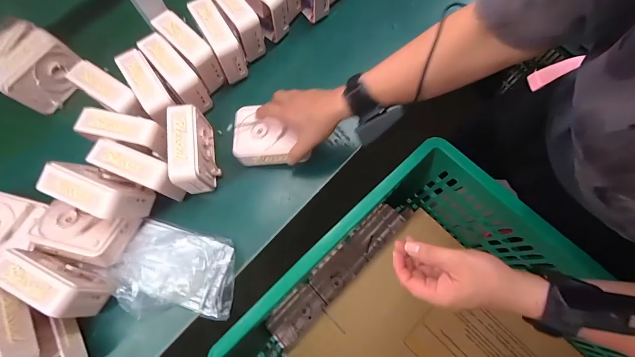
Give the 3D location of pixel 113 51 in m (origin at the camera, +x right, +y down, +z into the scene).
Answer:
(-0.483, -0.300, 0.699)

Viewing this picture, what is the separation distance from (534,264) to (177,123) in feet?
1.99

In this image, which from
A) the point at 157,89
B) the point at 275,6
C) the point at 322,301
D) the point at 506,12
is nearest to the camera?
the point at 506,12

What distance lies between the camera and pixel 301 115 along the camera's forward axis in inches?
16.77

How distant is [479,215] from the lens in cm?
51.2

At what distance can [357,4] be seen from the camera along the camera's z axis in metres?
0.66

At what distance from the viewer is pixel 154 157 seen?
1.492 feet

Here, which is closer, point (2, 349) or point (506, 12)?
point (506, 12)

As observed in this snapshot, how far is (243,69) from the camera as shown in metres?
0.56

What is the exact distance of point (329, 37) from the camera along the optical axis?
652 millimetres

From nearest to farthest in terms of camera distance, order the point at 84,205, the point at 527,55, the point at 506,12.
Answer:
the point at 506,12, the point at 527,55, the point at 84,205

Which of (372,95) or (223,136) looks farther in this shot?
(223,136)

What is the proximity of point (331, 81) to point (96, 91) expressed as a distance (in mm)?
455

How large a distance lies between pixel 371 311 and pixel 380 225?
0.18m

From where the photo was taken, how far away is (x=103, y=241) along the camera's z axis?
0.44 m

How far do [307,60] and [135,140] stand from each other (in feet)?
1.24

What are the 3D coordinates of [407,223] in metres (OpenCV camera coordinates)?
(0.199, 0.100, 0.653)

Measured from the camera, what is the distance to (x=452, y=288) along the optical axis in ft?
1.03

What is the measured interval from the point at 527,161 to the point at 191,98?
2.045ft

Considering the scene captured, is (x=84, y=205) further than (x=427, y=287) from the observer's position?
Yes

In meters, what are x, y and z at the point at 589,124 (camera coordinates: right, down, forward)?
(0.256, -0.051, 0.278)

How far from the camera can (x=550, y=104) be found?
502 millimetres

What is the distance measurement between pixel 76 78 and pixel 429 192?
64.4cm
